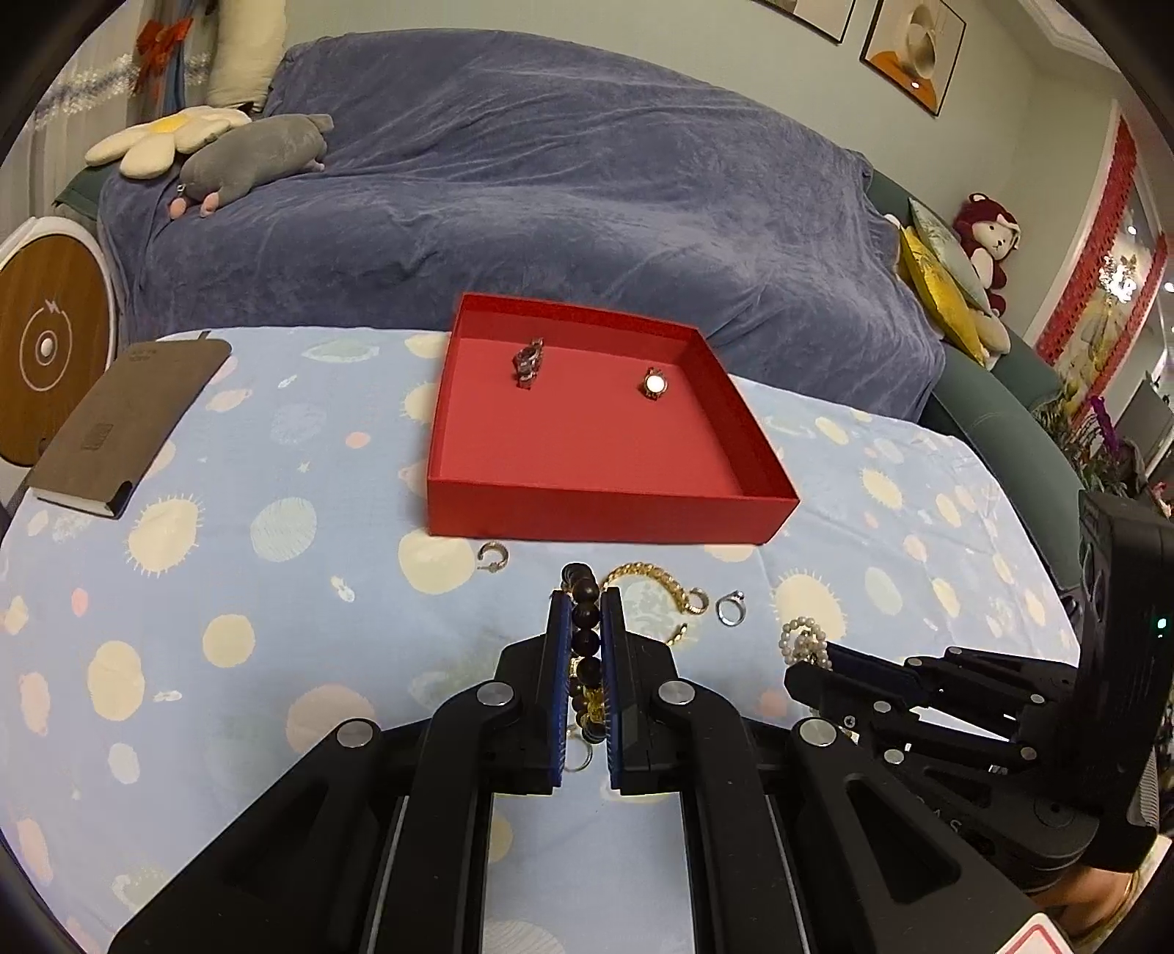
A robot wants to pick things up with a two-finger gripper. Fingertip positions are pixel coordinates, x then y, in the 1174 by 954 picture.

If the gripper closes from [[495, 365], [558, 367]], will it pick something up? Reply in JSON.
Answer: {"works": true}

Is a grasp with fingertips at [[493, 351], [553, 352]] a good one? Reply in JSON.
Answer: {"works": false, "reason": "slips"}

